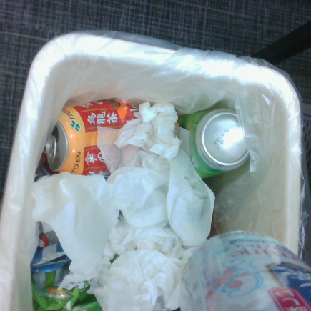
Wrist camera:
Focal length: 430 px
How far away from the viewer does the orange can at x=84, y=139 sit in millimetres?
around 426mm
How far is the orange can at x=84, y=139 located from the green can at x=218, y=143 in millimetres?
around 133mm
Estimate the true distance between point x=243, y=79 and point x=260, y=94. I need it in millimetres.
around 21mm
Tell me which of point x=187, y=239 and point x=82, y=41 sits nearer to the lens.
point x=82, y=41
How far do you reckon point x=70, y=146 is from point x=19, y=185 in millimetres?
around 113mm
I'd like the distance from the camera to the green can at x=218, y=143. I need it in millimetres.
around 427mm
